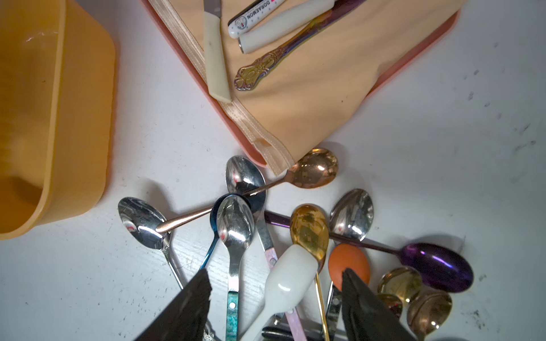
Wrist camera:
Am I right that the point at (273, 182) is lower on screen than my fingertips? no
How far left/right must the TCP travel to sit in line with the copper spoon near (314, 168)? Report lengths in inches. right by 1.6 inches
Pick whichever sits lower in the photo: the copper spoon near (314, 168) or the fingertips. the fingertips
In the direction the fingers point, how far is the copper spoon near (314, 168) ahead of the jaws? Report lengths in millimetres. about 109 millimetres
